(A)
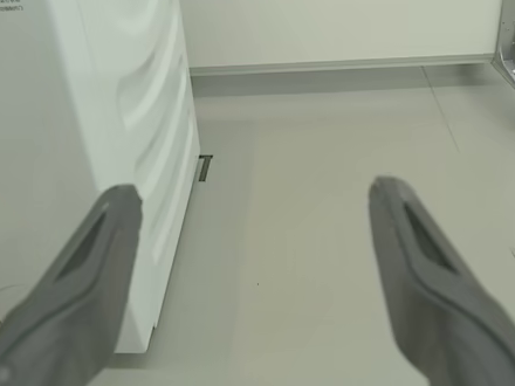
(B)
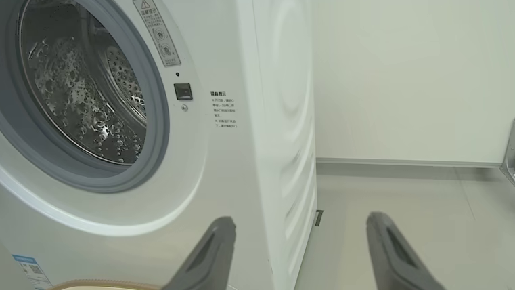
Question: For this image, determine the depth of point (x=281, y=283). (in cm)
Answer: 59.1 centimetres

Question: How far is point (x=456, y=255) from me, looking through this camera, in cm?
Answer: 72.8 centimetres

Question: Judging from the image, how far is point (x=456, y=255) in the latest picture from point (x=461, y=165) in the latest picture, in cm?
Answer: 38.7 centimetres

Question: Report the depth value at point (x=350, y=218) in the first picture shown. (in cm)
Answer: 86.1 centimetres

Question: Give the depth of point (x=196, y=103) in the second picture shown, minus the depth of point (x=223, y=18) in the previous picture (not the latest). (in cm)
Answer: -60.8 centimetres

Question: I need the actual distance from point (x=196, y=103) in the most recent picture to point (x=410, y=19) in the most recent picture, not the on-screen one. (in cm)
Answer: 71.4 centimetres

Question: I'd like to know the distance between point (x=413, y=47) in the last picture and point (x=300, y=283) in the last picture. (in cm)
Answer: 70.4 centimetres

